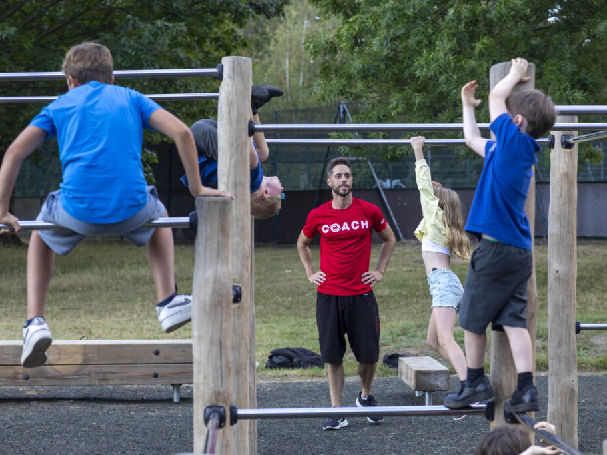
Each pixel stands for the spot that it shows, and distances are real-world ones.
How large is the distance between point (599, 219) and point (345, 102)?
7162mm

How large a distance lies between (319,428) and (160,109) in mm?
6080

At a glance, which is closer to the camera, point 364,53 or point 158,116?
point 158,116

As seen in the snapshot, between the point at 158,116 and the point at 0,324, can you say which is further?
the point at 0,324

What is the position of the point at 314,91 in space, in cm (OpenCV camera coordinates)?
(18, -218, 2386)

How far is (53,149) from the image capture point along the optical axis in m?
35.1

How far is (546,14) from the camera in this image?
20839mm

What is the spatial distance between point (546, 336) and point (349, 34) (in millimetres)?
6831

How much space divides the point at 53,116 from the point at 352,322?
595cm

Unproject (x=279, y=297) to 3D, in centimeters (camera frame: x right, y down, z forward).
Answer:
(-37, 109, 2313)

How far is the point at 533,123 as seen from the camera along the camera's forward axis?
5.30 metres

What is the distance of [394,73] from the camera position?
71.7ft

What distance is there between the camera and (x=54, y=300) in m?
22.8

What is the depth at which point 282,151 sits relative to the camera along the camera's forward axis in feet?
130

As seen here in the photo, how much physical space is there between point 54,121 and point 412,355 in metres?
10.8

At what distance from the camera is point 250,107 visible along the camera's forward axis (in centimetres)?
669

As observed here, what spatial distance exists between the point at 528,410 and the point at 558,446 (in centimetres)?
64

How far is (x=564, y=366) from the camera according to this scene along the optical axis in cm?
873

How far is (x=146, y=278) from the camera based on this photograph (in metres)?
28.1

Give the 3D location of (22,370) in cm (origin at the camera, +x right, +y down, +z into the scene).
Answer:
(-220, 111, 1161)

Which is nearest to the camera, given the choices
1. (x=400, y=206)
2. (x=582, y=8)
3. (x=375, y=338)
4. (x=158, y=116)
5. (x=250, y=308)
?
(x=158, y=116)

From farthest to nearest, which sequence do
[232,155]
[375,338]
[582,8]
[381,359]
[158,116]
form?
1. [582,8]
2. [381,359]
3. [375,338]
4. [232,155]
5. [158,116]

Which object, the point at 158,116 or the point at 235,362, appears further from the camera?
the point at 235,362
